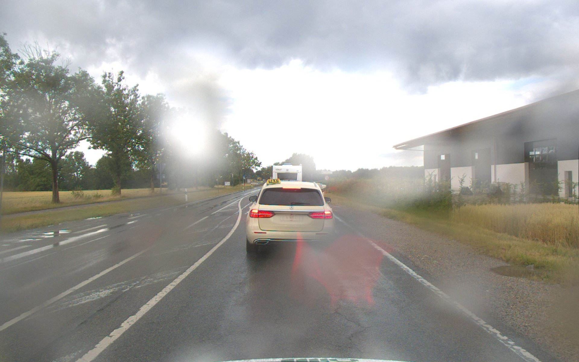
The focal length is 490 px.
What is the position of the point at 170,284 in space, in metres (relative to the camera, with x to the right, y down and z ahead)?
(-1.83, 1.49, 7.21)

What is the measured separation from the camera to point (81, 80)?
36803 mm

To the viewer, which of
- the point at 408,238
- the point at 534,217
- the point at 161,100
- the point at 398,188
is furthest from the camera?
the point at 161,100

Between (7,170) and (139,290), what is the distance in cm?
1432

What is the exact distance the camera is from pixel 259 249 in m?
9.11

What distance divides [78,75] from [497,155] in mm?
44060

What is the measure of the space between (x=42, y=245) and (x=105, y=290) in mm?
2930

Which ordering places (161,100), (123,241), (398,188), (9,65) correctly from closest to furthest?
(123,241), (9,65), (398,188), (161,100)

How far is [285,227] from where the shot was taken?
9.20 m

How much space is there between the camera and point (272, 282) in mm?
9077

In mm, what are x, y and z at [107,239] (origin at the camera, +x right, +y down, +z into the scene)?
(-4875, 1515, 12723)

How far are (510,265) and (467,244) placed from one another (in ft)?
6.66

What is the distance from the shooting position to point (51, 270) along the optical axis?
8.37 m

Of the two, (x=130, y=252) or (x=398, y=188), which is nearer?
(x=130, y=252)

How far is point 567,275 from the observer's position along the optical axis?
826 cm

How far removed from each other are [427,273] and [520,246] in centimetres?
491

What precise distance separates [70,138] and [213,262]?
110 feet

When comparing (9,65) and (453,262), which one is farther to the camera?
(9,65)

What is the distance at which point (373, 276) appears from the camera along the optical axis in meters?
7.83

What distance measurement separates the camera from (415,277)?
7673 mm

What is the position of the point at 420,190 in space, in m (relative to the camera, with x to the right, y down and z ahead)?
(7.51, 0.69, 29.02)

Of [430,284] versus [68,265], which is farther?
[68,265]

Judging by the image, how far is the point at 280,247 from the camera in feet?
30.0
